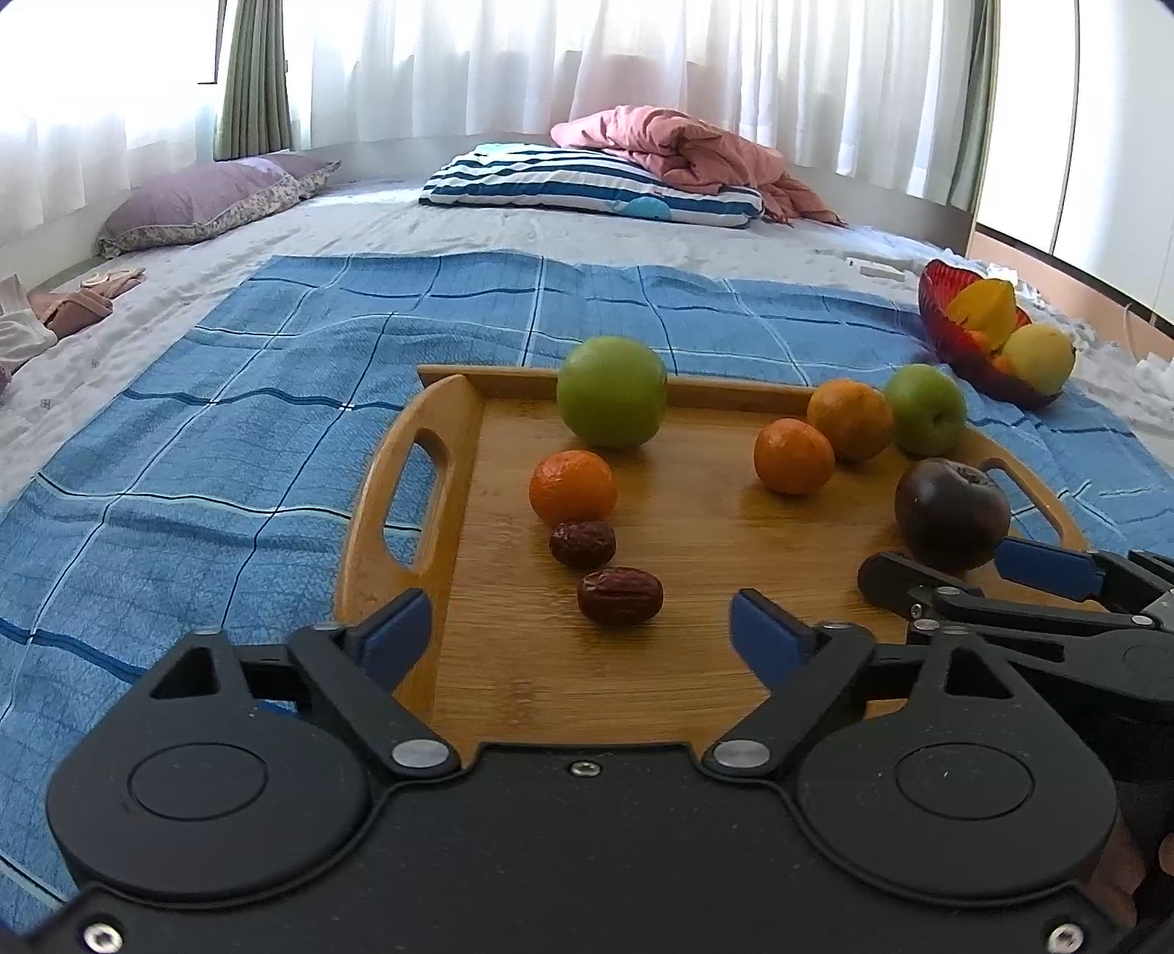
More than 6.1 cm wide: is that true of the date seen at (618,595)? nope
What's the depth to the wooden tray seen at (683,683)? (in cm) 17.6 cm
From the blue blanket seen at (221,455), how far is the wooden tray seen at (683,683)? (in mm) 263 mm
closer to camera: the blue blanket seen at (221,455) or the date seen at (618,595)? the date
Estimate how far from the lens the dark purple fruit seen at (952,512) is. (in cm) 20.6 cm
